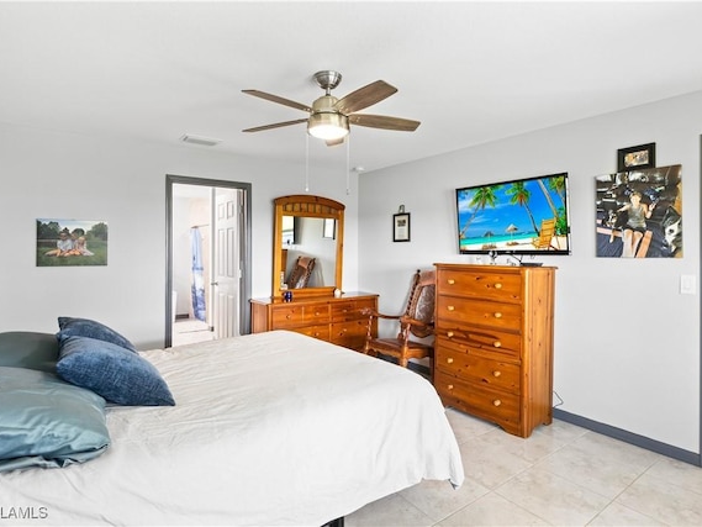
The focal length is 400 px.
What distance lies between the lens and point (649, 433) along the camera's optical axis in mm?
2882

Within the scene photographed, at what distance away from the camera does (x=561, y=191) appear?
3.29 meters

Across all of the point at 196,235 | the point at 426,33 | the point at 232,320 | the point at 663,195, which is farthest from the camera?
the point at 196,235

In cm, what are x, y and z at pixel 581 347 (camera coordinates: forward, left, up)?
(325, -189, -69)

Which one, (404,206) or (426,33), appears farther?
(404,206)

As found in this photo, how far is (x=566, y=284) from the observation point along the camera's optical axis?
334cm

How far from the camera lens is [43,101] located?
2.89 m

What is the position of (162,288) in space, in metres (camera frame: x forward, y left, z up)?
(4.09, 1.91, -0.25)

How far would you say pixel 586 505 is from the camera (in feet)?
7.36

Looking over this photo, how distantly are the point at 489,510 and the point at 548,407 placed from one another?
1.46 meters

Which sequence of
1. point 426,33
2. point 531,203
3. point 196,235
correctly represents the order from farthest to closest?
1. point 196,235
2. point 531,203
3. point 426,33

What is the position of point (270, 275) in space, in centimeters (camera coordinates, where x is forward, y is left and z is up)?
(478, 95, -15)

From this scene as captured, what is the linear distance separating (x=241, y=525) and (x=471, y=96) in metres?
2.78

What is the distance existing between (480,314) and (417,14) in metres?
2.34

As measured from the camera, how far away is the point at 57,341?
215 centimetres

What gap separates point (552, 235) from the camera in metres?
3.40

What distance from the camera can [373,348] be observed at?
4243 millimetres

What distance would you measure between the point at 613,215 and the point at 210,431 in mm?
3108

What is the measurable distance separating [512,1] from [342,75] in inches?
39.9

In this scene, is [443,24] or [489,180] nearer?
[443,24]

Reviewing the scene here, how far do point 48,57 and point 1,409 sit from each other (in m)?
1.95

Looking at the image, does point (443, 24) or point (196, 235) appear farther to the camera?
point (196, 235)

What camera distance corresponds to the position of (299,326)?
4.52 meters
